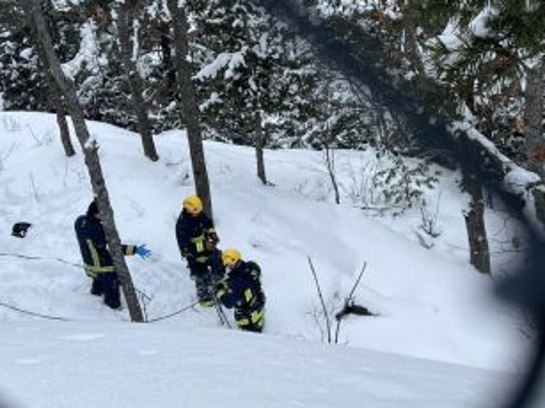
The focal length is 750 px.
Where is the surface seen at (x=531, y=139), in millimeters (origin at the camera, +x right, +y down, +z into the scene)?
(1892, -467, 5298)

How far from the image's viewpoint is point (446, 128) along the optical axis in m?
0.61

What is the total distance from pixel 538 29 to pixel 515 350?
81.3 inches

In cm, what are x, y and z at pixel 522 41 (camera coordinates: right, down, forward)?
(96, -62, 275)

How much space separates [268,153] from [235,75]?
10.8 feet

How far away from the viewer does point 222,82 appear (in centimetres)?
1280

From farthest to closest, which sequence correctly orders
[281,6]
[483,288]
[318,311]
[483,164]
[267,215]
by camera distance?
[267,215] > [318,311] > [483,288] > [483,164] > [281,6]

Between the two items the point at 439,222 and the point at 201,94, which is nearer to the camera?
the point at 439,222

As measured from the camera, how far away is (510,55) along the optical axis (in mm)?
2694

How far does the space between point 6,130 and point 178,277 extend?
629 cm

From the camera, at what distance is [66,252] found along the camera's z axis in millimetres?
10928

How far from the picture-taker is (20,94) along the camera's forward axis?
23.9 m

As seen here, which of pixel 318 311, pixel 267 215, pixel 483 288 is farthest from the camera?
pixel 267 215

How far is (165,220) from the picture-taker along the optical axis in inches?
457

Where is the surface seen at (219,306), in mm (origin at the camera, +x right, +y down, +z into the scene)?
(-574, 1121, 8633)

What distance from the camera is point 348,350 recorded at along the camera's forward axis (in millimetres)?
2579

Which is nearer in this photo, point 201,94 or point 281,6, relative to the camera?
point 281,6

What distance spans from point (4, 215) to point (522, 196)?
39.1ft

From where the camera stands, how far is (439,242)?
426 inches

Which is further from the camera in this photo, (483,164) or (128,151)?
(128,151)

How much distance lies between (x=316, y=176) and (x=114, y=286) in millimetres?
5129

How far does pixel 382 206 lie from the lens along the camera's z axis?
444 inches

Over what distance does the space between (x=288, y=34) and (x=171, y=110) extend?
1456cm
